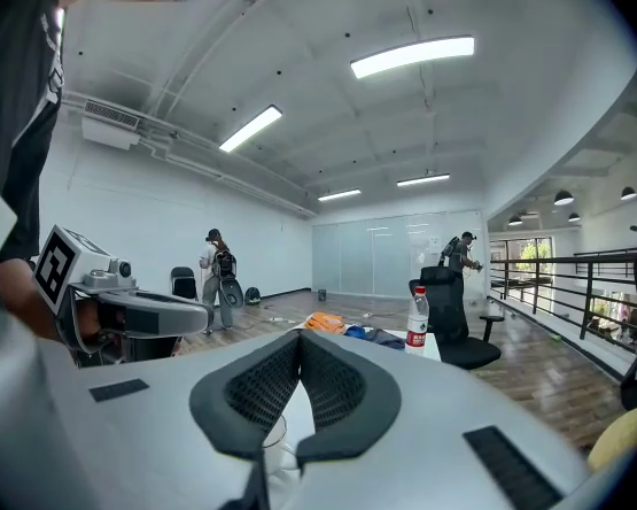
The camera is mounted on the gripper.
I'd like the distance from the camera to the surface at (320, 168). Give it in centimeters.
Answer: approximately 492.6cm
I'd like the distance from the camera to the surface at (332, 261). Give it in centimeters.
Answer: approximately 583.6cm
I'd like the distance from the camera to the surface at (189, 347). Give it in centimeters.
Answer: approximately 165.8cm
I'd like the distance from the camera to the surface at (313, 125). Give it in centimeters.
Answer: approximately 311.8cm
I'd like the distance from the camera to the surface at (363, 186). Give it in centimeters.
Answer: approximately 557.2cm
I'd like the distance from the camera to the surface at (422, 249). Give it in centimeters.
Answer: approximately 460.8cm
